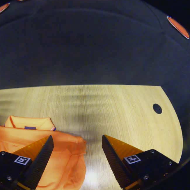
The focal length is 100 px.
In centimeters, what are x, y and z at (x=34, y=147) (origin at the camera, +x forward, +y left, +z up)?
(8.4, 7.5, -8.0)

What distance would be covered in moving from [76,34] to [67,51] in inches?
2.46

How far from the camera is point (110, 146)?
0.359 ft

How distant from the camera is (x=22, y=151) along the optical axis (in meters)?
0.066

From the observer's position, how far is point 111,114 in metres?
0.293

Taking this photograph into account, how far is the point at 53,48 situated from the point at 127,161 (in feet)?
0.934

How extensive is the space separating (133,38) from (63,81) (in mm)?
285

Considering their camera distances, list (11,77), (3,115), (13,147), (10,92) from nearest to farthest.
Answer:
1. (13,147)
2. (3,115)
3. (11,77)
4. (10,92)

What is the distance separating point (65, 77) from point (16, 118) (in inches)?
9.35

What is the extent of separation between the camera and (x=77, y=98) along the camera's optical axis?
1.049ft

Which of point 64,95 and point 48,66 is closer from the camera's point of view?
point 48,66

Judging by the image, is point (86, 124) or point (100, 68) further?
point (100, 68)

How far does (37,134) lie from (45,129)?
0.030 meters

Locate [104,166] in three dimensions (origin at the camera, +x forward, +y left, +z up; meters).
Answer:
(0.173, -0.038, -0.207)

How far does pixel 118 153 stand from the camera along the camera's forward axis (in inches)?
3.51

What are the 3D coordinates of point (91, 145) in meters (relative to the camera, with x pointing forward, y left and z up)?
(0.214, 0.003, -0.152)

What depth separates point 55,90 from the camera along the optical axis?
1.078ft

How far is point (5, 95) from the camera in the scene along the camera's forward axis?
0.272 meters

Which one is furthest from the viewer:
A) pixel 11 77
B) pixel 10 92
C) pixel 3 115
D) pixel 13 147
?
pixel 10 92

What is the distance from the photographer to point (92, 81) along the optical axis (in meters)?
0.350

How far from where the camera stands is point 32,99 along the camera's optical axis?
0.285 metres

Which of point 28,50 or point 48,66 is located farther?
point 48,66

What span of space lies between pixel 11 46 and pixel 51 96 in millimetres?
242
